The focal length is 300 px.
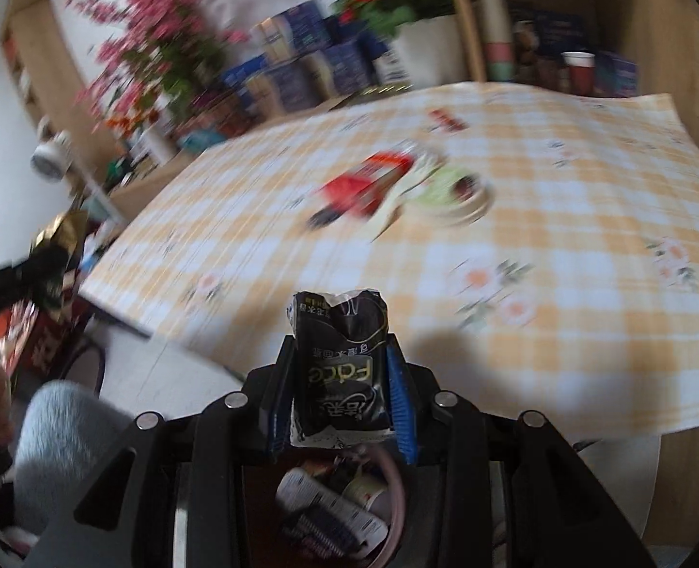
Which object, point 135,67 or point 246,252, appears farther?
point 135,67

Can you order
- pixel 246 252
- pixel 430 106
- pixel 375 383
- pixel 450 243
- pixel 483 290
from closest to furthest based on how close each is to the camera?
pixel 375 383, pixel 483 290, pixel 450 243, pixel 246 252, pixel 430 106

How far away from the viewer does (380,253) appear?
0.254 m

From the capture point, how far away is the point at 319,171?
39.3cm

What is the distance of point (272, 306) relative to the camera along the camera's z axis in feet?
0.830

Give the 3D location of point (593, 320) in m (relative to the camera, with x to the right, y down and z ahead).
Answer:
(0.167, 0.027, 0.153)

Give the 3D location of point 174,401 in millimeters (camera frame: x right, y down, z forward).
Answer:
(-579, 401, 820)

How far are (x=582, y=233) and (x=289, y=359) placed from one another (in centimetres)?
24.9

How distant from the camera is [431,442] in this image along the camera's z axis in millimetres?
68

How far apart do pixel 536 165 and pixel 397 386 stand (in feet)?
1.017

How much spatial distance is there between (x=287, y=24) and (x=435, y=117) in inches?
22.83

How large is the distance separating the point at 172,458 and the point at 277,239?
0.274 meters

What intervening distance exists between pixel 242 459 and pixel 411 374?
0.196 feet

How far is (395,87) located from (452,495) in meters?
0.881

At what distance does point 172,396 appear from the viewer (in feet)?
2.740

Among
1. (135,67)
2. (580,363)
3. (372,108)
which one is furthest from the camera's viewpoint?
(135,67)

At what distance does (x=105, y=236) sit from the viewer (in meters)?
1.025

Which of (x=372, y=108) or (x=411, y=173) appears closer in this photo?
(x=411, y=173)

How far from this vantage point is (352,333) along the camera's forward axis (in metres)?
0.118

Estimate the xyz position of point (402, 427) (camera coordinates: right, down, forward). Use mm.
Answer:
(16, 43, 82)

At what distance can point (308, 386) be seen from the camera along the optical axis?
0.107 metres

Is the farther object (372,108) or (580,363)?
(372,108)

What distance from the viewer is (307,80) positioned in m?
0.729
